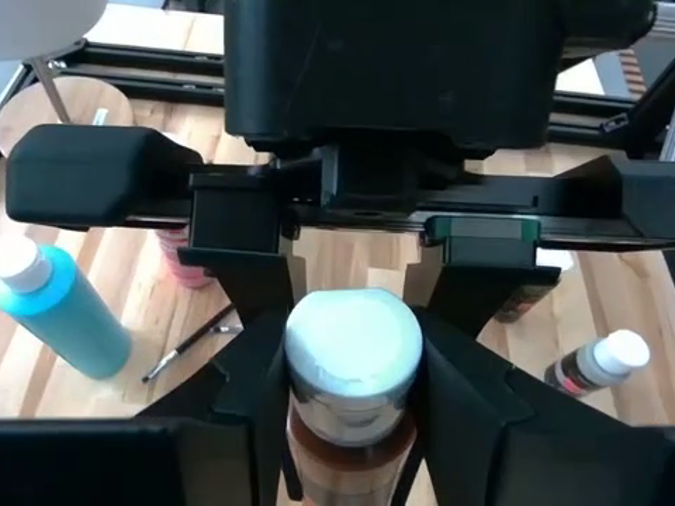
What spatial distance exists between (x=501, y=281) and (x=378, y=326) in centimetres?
4.1

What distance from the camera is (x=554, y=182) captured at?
5.10 inches

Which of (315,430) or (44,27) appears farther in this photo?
(44,27)

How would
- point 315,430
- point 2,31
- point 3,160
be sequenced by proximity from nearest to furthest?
point 315,430, point 2,31, point 3,160

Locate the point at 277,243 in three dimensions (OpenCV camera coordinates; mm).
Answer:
(-16, -2, 117)

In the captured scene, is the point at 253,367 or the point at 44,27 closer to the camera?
the point at 253,367

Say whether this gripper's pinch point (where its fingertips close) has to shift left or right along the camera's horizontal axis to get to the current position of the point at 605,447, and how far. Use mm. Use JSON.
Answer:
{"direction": "right", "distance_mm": 22}

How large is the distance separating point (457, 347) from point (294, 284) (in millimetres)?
53

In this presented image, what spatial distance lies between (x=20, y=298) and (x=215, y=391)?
0.26 m

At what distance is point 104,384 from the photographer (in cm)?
37.0

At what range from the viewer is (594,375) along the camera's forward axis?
1.157 ft

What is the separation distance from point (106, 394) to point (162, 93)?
358mm

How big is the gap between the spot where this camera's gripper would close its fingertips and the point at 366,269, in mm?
348

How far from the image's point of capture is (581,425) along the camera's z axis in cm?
5.9

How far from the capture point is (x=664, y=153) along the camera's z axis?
516mm

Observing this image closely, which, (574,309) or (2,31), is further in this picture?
(574,309)

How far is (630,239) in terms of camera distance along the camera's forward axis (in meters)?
0.11

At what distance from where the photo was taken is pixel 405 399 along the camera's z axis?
0.09 metres

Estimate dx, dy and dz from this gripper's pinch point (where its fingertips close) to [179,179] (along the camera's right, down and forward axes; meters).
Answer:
(-0.050, -0.042, 0.023)

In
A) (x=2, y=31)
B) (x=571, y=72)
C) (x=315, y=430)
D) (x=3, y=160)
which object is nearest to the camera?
(x=315, y=430)

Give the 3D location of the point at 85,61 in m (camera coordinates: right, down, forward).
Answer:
(-0.323, -0.246, 0.560)

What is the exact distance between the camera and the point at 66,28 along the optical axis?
0.33 m

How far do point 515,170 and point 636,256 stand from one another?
154mm

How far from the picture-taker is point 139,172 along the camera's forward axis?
111 millimetres

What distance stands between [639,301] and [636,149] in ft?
0.68

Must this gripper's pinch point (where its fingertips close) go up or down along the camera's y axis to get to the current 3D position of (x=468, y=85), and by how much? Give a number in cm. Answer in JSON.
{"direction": "up", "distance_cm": 5.2}

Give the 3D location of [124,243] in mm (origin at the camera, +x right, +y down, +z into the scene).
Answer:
(-213, -9, 440)
